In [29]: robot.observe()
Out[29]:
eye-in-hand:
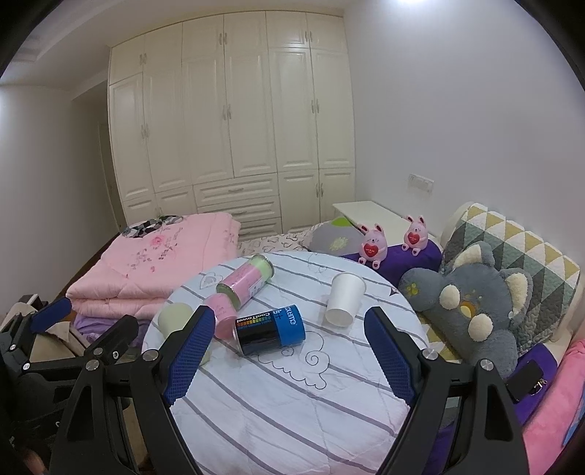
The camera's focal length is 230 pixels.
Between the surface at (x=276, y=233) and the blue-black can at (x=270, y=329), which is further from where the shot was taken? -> the surface at (x=276, y=233)
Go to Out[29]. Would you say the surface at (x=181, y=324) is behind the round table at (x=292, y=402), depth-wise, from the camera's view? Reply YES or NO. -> YES
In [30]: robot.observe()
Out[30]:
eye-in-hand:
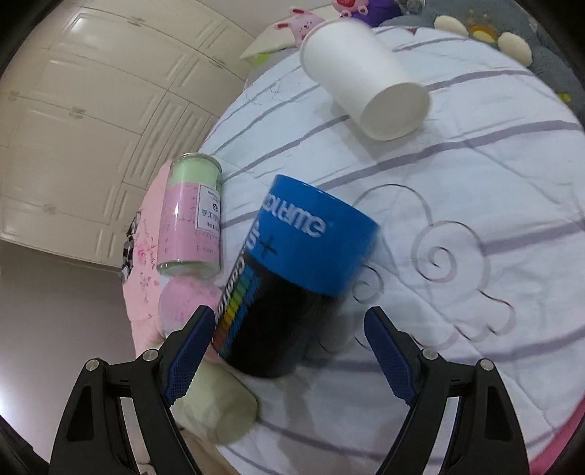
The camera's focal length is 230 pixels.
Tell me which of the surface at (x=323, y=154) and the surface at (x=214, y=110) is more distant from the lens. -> the surface at (x=214, y=110)
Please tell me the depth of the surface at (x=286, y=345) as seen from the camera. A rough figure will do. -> around 0.1 metres
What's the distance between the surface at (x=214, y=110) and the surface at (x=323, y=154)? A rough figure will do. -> around 1.8 metres
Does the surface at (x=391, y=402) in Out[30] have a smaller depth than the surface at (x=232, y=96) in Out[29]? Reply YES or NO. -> YES
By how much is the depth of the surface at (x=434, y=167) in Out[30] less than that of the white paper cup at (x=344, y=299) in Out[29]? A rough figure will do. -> 0.3 metres
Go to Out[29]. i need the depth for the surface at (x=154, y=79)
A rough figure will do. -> around 1.3 metres
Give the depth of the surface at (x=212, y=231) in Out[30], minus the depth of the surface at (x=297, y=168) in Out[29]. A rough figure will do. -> -1.8 metres
